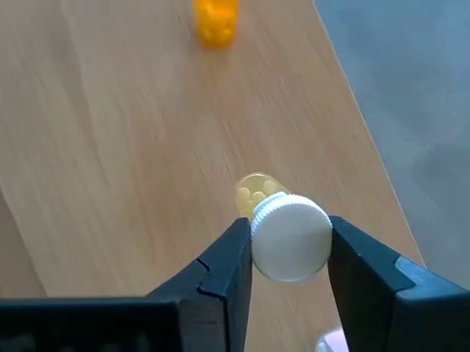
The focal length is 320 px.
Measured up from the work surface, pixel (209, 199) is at 0.0 centimetres.
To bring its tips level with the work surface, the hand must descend 6.7 centimetres.
